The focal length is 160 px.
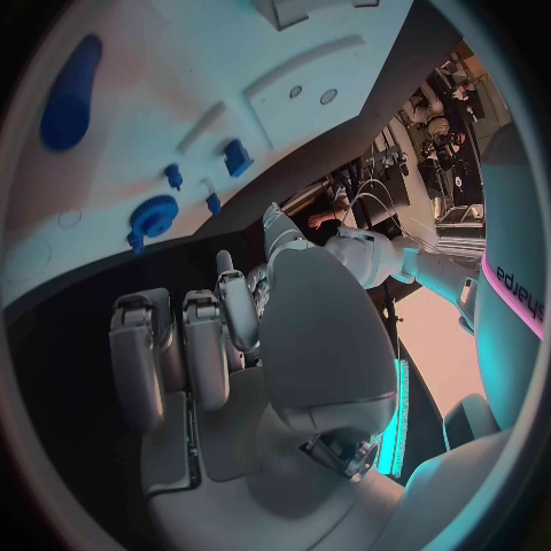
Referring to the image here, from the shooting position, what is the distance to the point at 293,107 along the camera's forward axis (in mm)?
122

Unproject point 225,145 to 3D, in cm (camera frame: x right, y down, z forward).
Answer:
(-4.5, -10.5, 13.1)

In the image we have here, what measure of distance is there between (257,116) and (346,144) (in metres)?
0.32

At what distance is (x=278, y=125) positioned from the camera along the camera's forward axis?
145mm

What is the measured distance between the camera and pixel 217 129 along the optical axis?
105mm

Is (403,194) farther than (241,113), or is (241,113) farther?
(403,194)

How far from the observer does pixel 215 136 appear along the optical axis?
11.1 centimetres

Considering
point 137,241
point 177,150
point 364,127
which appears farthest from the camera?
point 364,127

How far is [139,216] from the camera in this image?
13.1 centimetres

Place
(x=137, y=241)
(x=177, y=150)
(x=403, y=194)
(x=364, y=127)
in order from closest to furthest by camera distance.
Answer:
(x=177, y=150) → (x=137, y=241) → (x=364, y=127) → (x=403, y=194)

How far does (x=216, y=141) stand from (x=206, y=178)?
0.07 meters

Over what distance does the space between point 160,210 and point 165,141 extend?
0.266 feet

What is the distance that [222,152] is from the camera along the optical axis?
138mm

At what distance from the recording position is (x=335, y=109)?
0.15 meters

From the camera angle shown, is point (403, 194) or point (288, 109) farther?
point (403, 194)

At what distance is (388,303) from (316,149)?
2.022 feet

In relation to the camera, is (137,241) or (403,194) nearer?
(137,241)

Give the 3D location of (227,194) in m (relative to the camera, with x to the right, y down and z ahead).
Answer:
(-0.080, -0.121, 0.268)

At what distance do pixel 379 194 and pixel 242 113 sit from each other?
1.44m

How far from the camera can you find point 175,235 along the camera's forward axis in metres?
0.28

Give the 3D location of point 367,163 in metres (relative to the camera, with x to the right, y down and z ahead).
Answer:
(0.748, -0.691, 0.939)

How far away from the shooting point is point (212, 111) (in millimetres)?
91

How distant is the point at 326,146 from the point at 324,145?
17 mm
